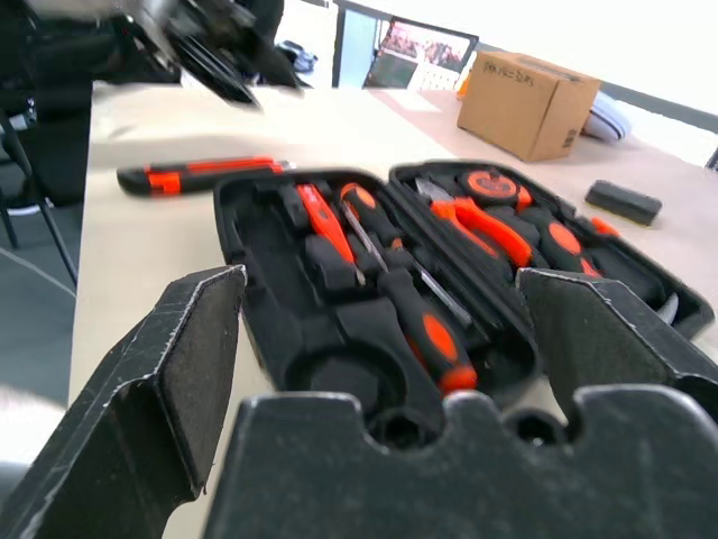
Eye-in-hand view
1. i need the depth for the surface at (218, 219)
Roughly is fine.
0.30 meters
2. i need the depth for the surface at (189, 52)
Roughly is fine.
0.33 meters
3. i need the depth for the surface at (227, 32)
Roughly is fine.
0.33 meters
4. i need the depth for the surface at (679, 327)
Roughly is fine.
0.27 meters
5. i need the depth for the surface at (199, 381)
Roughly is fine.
0.07 meters
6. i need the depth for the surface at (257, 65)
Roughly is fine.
0.37 meters
